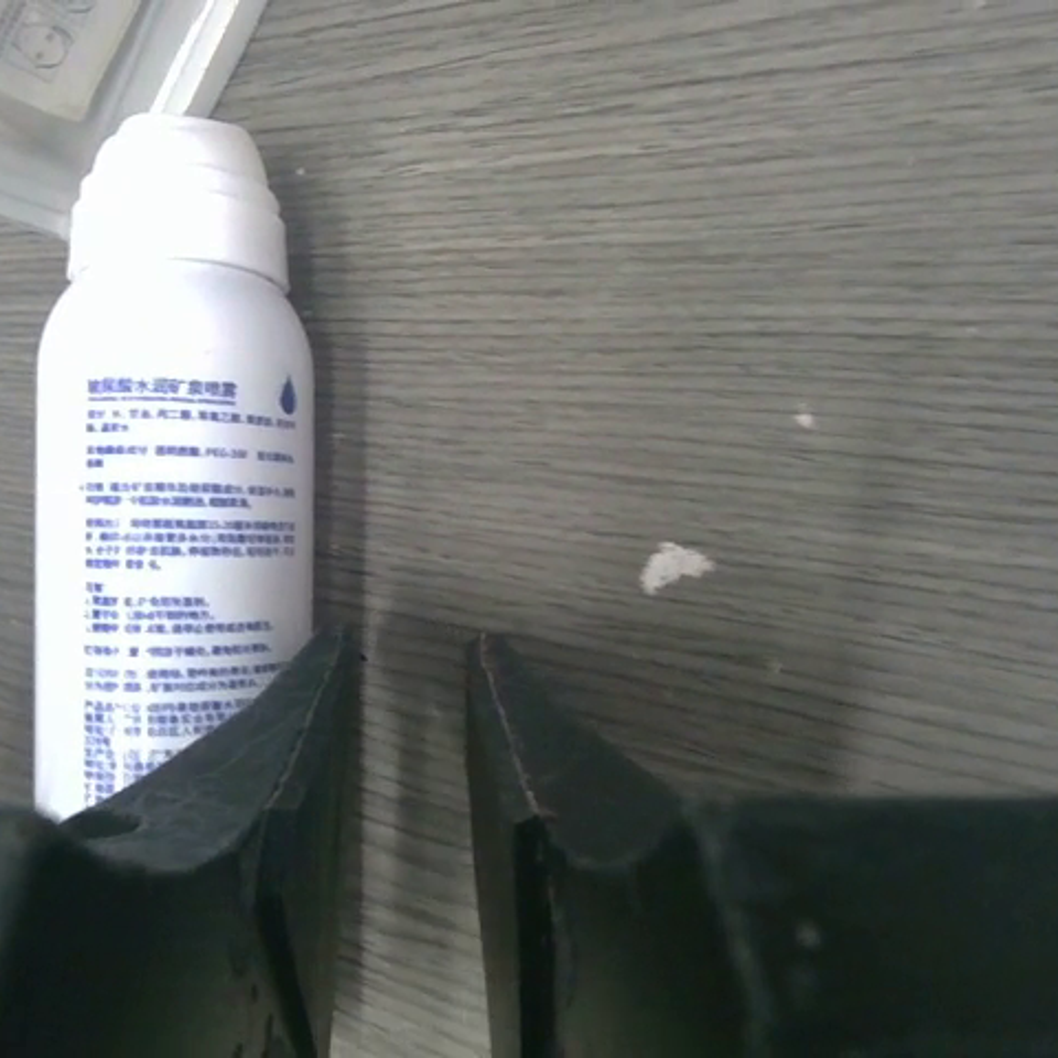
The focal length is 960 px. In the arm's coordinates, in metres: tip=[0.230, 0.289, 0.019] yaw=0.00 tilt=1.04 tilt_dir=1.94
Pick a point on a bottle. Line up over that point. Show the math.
Bottle: pixel (175, 375)
Spot straight below the gripper: (434, 653)
Error right in the picture: about -0.020 m
Error up in the picture: about 0.041 m
Picture right, in the arm's axes = (cos(yaw), sin(yaw)) = (cos(0.00), sin(0.00)) = (1.000, 0.000)
Picture up, in the arm's axes = (-sin(yaw), cos(yaw)) = (0.000, 1.000)
Move = error right * picture right + error up * picture up = -0.020 * (1.000, 0.000) + 0.041 * (0.000, 1.000) = (-0.020, 0.041) m
Goal = tip + move = (0.230, 0.289) + (-0.020, 0.041) = (0.210, 0.330) m
Length of the move = sqrt((-0.020)^2 + 0.041^2) = 0.046 m
Lined up to begin with (within 0.02 m)? 0.046 >= 0.02, so no
